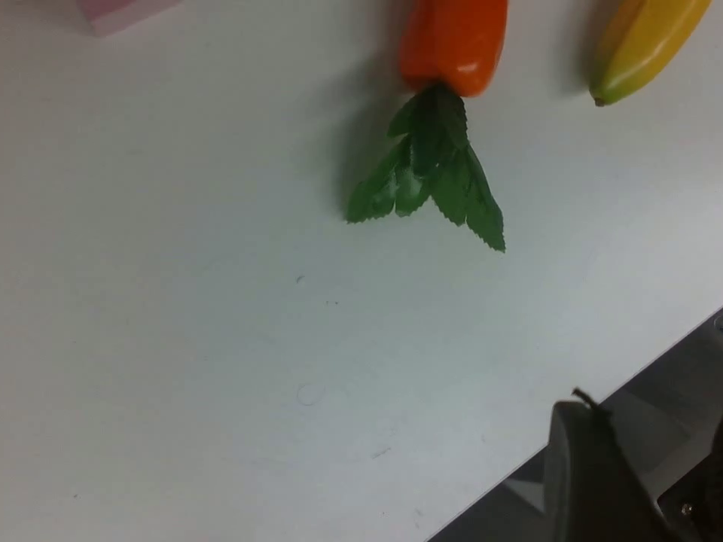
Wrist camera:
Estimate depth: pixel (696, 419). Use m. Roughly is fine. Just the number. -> 0.38
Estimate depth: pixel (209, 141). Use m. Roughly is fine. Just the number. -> 0.28
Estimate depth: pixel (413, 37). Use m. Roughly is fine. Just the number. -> 0.27
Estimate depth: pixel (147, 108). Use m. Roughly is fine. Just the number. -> 0.27
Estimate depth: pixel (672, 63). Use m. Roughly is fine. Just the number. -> 0.33
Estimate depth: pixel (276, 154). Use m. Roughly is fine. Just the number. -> 0.29
